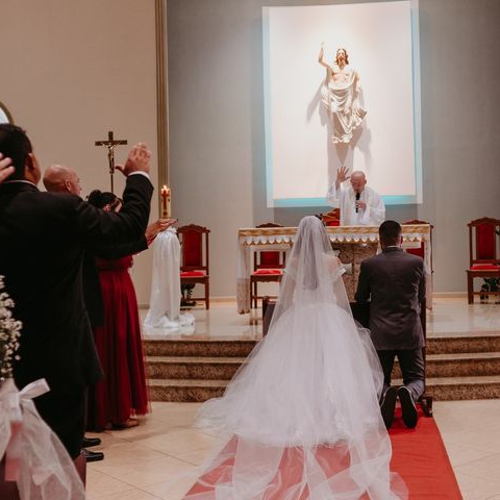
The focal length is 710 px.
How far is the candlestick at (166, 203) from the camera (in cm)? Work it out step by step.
Opposite edges: (165, 184), (165, 218)
Physical size ~ 32.8 cm
Size in the image = 218 - 184 = 34 px
Depth = focal length * physical size / size in the image = 710 * 32.8 / 34 = 684.9 cm
